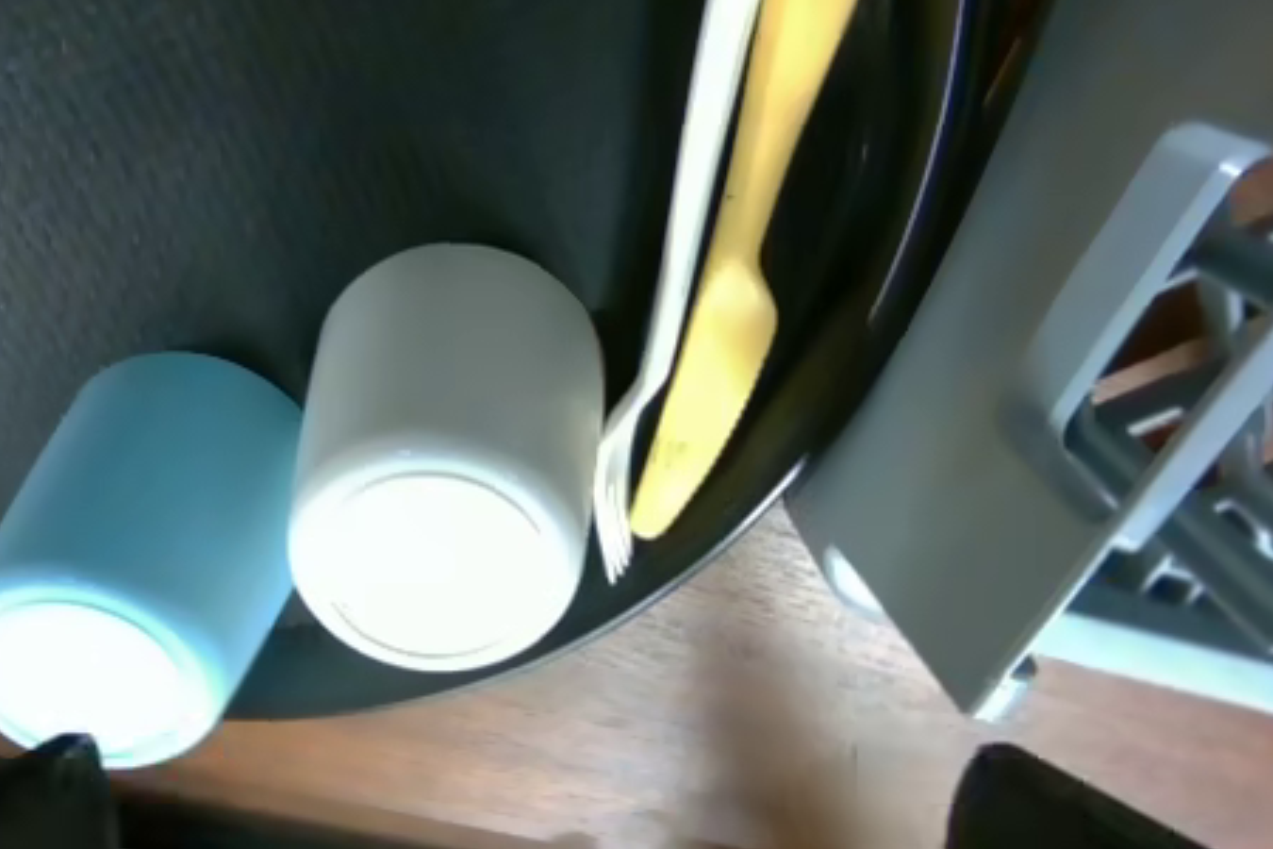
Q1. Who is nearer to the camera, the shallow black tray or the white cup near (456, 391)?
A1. white cup

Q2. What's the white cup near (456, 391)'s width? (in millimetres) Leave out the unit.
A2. 57

